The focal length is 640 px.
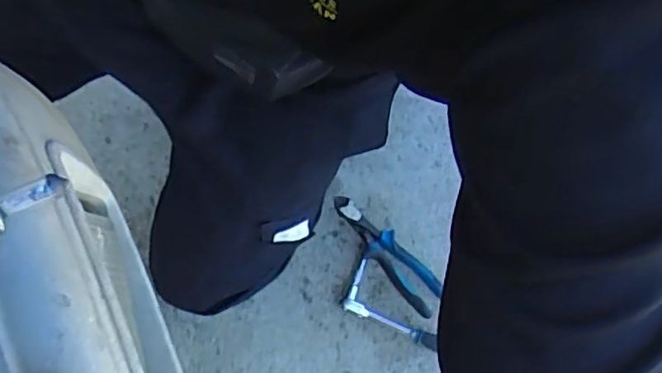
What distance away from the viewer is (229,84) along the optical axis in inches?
25.89

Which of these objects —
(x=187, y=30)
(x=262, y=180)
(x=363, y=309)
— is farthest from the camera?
(x=363, y=309)

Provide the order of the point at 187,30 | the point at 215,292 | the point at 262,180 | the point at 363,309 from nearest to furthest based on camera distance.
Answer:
1. the point at 187,30
2. the point at 262,180
3. the point at 215,292
4. the point at 363,309

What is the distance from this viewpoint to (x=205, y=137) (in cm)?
67.6

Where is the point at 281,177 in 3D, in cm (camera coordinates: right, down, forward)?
(-5.3, -0.9, 68.5)

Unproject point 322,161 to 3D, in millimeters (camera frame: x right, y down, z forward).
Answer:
(-9, -27, 683)

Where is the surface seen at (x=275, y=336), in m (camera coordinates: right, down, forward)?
(-0.077, 0.206, 0.883)

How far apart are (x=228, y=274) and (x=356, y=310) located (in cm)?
20.6

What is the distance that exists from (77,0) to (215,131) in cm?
18.3

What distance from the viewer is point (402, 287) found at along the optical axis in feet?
2.900

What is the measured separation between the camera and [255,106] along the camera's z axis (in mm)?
657

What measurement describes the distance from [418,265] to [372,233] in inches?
3.06

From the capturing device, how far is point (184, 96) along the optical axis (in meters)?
0.665

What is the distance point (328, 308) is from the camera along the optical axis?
0.894 metres

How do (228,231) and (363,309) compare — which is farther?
(363,309)

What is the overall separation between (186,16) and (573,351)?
0.497 m

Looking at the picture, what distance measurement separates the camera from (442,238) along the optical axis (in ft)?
2.956

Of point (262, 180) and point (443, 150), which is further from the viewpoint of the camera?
point (443, 150)

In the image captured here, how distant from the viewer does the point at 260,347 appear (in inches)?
34.70

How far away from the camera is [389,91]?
693 mm

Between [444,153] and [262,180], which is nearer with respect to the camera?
[262,180]

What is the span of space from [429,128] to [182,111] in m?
0.413

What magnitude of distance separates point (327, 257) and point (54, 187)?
602 mm
